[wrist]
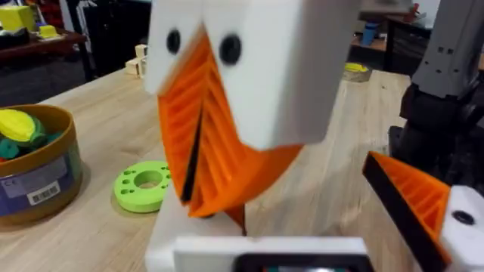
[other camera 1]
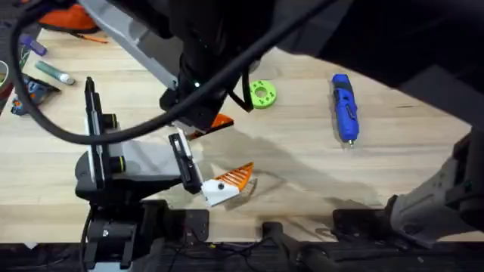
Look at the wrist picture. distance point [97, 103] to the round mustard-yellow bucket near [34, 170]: 0.336 m
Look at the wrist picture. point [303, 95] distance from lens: 0.092 m
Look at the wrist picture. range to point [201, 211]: 0.133 m
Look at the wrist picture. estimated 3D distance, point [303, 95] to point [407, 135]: 0.426 m
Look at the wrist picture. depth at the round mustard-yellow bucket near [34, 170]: 0.294 m
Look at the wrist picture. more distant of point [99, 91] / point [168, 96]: Point [99, 91]
